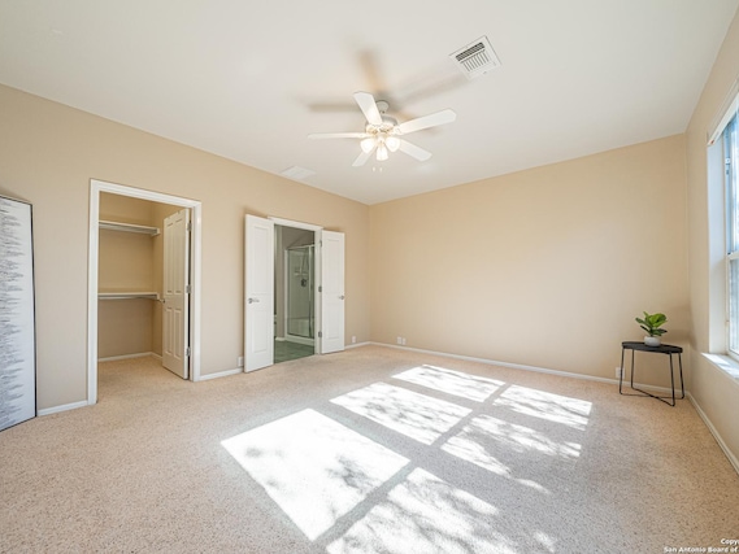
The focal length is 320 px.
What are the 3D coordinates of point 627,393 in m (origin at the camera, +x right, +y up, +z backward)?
(2.73, -1.24, -3.48)

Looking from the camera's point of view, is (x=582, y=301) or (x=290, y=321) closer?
(x=582, y=301)

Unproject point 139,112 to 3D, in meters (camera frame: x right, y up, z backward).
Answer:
(-2.22, 1.59, -3.00)

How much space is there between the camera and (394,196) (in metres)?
5.81

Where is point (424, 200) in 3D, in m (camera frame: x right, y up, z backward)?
(0.93, 1.33, -5.55)

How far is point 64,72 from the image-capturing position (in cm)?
241

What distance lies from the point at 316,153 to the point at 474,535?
3.84m

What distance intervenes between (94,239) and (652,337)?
5.61 metres

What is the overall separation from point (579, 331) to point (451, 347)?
1.78 metres

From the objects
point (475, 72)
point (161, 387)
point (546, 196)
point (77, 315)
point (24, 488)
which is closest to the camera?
point (24, 488)

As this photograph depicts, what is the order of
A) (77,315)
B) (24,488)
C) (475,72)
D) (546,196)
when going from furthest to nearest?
(546,196) → (77,315) → (475,72) → (24,488)

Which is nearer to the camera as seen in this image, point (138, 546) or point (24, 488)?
point (138, 546)

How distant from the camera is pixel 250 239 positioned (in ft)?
13.9

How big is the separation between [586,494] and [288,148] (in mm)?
4020

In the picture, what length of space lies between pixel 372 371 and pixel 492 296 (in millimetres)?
2088

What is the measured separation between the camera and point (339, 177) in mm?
4788

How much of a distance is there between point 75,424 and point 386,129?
3.57 m

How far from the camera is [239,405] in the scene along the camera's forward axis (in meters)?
3.01

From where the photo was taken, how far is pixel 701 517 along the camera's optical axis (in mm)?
1623

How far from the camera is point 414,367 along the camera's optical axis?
14.9 ft

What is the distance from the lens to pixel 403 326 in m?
5.80

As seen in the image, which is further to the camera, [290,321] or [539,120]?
[290,321]

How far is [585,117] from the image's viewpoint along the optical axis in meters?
3.18
